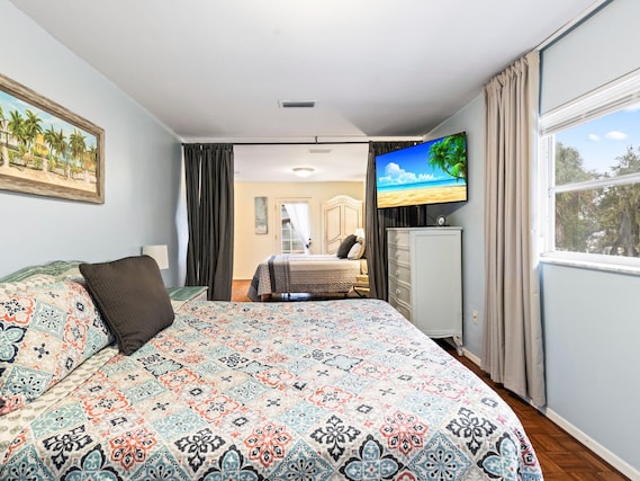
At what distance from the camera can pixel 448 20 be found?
1.78 m

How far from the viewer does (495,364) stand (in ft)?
8.19

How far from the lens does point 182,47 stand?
1.96 metres

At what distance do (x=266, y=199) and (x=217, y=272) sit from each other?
4005mm

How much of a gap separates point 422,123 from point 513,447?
335 centimetres

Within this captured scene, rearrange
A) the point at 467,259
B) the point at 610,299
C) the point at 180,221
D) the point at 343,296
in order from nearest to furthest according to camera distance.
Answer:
the point at 610,299
the point at 467,259
the point at 180,221
the point at 343,296

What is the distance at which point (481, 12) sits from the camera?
1.73 meters

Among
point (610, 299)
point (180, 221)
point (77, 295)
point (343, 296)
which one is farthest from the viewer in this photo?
point (343, 296)

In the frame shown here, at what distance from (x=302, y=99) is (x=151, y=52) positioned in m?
1.23

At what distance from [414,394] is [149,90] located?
115 inches

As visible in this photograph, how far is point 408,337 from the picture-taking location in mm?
1639

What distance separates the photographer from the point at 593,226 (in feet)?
6.21

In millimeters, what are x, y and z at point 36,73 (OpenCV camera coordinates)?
(-1589, -931, 1685)

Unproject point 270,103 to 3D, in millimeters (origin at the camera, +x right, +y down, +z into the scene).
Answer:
(-463, -1263, 2867)

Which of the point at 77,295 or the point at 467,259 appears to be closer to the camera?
the point at 77,295

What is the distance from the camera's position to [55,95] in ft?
5.98

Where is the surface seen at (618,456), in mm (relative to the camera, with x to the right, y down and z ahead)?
(1494, 1087, 1645)

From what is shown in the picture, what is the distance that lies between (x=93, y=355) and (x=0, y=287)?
1.47 feet

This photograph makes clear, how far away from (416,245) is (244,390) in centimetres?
242

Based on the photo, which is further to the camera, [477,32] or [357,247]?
[357,247]

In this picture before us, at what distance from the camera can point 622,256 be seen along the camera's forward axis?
5.64 feet

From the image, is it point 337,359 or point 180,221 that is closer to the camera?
point 337,359

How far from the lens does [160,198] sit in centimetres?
332
